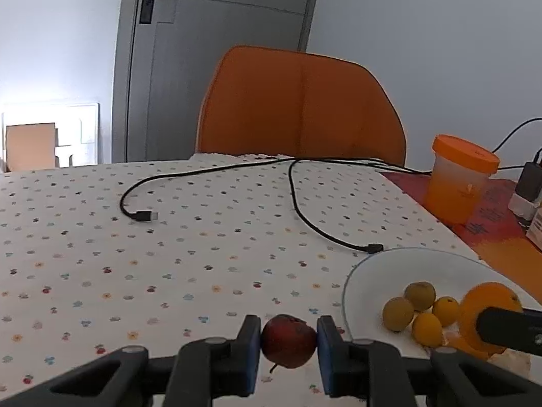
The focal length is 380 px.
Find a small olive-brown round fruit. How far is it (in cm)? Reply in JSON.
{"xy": [398, 311], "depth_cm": 28.3}
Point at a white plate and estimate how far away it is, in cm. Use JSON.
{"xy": [378, 279], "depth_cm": 30.9}
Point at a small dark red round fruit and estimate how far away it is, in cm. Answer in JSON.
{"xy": [288, 339], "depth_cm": 13.0}
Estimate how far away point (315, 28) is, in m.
1.64
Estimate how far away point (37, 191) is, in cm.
38.0
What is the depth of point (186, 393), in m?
0.07
